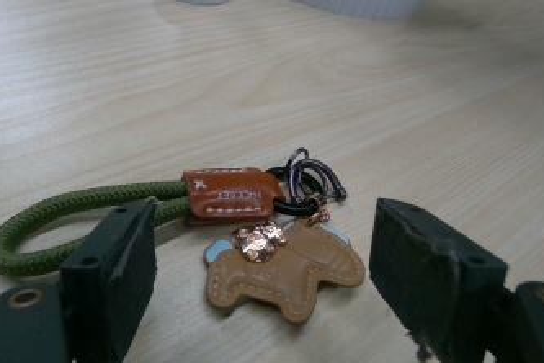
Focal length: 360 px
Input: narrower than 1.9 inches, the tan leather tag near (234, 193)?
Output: yes
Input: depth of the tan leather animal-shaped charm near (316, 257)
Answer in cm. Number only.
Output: 12.8
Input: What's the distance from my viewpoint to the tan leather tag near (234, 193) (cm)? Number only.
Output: 13.3
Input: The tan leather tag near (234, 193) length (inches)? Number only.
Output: 1.4
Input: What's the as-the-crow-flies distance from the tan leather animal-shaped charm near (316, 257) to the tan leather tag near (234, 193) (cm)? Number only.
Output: 3.8
